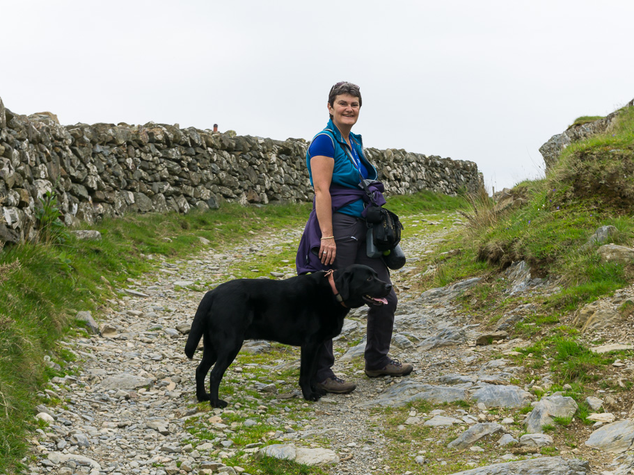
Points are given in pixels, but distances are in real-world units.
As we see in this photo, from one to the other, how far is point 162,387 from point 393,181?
15854 millimetres

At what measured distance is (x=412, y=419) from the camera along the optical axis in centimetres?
410

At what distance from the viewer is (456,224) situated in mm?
14788

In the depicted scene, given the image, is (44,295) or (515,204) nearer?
(44,295)

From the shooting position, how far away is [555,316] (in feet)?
17.7

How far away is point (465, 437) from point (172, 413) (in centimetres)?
215

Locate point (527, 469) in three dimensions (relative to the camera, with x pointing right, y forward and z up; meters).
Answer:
(1.09, 2.98, -1.20)

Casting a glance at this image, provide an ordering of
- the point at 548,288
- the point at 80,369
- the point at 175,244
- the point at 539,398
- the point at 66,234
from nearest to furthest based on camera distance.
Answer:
the point at 539,398 < the point at 80,369 < the point at 548,288 < the point at 66,234 < the point at 175,244

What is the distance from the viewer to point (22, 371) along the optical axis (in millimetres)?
4381

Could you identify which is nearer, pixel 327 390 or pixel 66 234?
pixel 327 390

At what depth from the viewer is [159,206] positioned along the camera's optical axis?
12.3 m

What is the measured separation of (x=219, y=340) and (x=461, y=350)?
2.38 meters

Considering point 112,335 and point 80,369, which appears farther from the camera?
point 112,335

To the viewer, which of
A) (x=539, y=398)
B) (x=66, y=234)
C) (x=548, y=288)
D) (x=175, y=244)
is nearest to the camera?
(x=539, y=398)

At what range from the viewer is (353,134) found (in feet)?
15.5

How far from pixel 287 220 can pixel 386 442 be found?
36.0 feet

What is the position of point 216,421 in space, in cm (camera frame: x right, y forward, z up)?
(-72, 417, -131)

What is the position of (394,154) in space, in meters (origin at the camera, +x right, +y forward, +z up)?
(2.75, 20.64, 2.97)

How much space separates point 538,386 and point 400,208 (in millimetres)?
13634

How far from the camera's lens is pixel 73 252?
8.05 metres

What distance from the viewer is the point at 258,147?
15.5 m

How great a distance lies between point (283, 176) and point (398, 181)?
18.7ft

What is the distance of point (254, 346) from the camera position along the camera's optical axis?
6.18 meters
